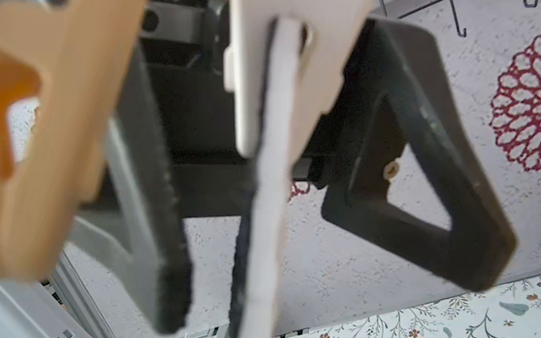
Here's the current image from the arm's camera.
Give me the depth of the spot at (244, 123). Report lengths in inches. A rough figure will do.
3 in
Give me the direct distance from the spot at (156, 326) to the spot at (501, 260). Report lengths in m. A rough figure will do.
0.09 m
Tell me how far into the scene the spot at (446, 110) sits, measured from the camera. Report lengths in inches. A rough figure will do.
5 in
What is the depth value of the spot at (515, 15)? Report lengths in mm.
531 mm
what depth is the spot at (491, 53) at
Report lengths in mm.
546 mm
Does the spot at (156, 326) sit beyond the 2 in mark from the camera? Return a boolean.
true
